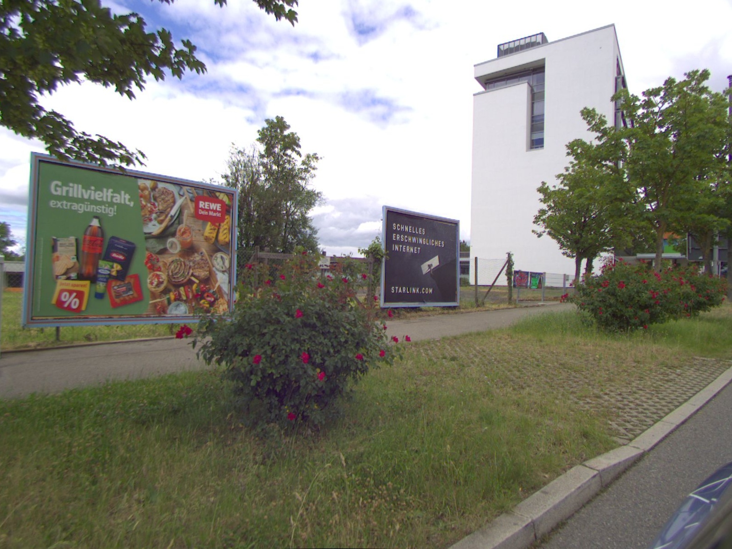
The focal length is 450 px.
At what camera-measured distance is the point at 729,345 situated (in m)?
9.35

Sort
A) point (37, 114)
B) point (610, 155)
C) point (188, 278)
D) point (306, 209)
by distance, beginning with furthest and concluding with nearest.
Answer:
point (306, 209), point (610, 155), point (188, 278), point (37, 114)

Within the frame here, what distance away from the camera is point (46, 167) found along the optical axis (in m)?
7.35

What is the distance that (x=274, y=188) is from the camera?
34.7 meters

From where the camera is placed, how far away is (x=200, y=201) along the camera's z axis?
928 cm

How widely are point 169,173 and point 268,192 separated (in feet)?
89.4

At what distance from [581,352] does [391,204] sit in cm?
663

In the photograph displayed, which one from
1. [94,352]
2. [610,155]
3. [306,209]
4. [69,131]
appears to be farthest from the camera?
[306,209]

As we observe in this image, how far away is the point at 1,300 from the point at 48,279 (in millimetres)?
1004

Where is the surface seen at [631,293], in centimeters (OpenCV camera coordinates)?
(565, 39, 1006)

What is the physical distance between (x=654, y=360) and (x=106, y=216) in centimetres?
981

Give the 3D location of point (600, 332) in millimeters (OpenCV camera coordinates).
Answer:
(5035, 1202, 10133)

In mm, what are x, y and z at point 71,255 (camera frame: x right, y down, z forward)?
(-5141, -310, 7641)

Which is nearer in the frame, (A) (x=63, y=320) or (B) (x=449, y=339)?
(A) (x=63, y=320)

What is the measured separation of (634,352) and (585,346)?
80 centimetres

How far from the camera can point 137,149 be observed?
4292mm

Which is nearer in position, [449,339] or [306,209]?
[449,339]

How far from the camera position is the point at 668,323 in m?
11.1

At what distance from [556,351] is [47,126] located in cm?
820

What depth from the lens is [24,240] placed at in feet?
23.6

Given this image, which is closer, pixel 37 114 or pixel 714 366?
pixel 37 114

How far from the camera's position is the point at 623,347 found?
29.0 feet

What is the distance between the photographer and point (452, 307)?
1534cm
